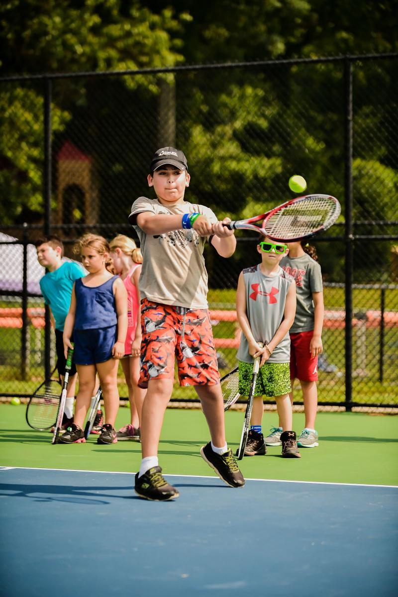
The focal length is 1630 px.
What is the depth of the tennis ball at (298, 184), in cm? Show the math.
Edge pixels: (288, 184), (307, 184)
True size ≈ 13.6 cm
Size in pixels = 307 - 288 = 19 px
Depth = focal length · true size / size in pixels = 1630 · 13.6 / 19 = 1166.7 cm
